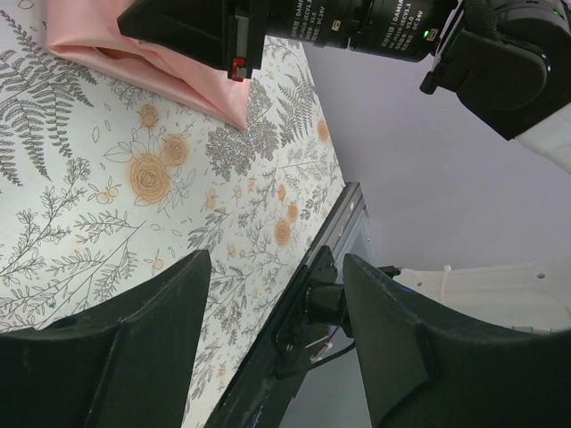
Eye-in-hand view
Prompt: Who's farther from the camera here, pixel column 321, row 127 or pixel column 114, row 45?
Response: pixel column 321, row 127

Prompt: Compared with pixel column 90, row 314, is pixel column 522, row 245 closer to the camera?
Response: no

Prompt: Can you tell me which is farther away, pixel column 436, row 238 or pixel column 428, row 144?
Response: pixel column 436, row 238

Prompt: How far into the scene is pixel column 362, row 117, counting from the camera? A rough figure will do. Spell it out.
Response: twenty-five inches

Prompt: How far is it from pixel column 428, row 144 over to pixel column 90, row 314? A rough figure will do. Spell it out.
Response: twenty-five inches

